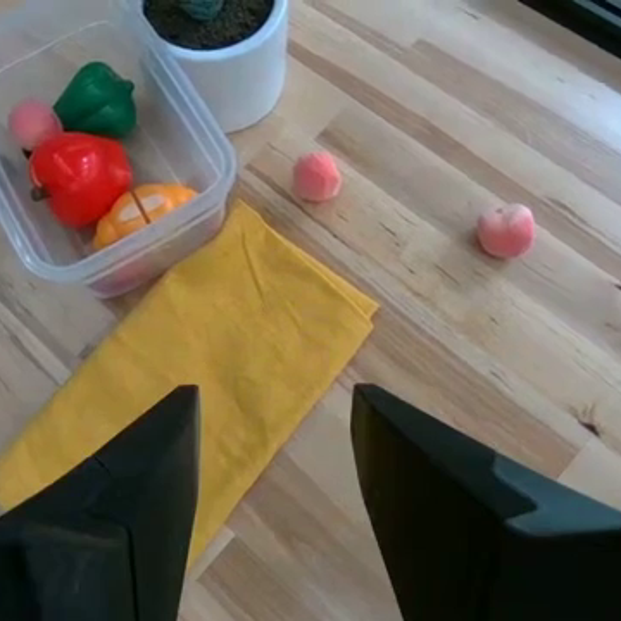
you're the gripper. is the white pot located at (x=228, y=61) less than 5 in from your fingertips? No
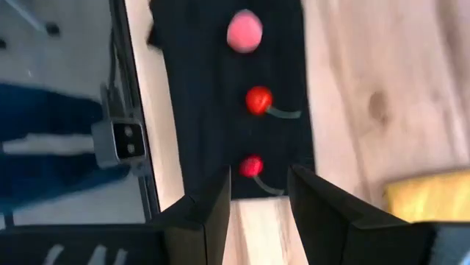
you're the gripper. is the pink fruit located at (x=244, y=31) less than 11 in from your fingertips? Yes
